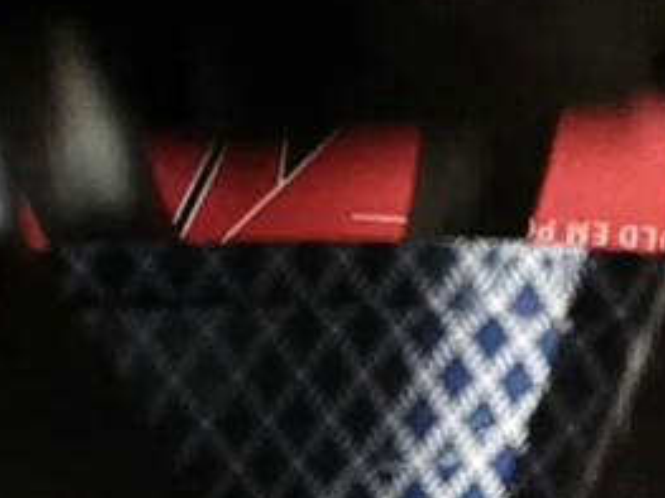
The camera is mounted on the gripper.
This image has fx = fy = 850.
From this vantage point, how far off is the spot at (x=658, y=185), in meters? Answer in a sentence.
The estimated depth of the spot at (x=658, y=185) from the camera is 0.208 meters.
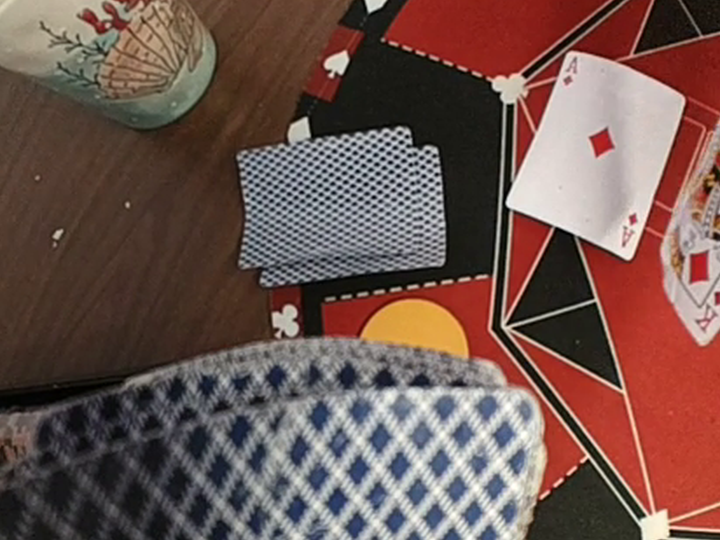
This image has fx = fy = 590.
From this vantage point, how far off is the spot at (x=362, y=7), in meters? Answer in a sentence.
The estimated depth of the spot at (x=362, y=7) from the camera is 0.290 meters.
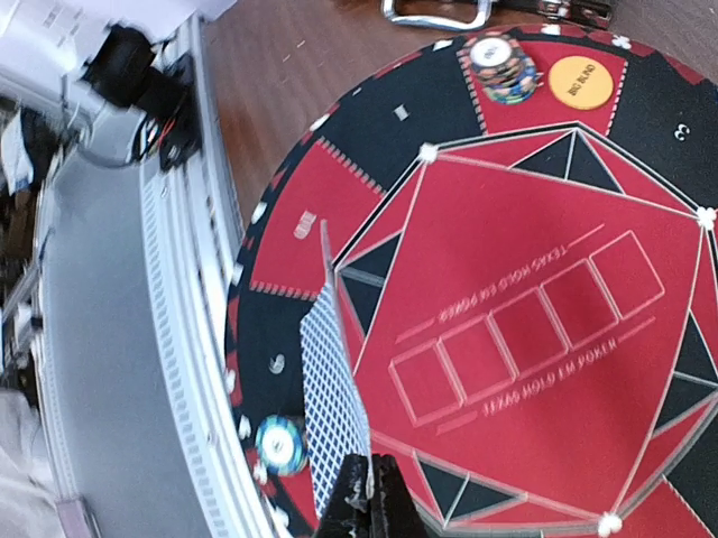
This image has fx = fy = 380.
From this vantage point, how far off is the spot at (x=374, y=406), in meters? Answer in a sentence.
The estimated depth of the spot at (x=374, y=406) from the camera is 0.251 meters.
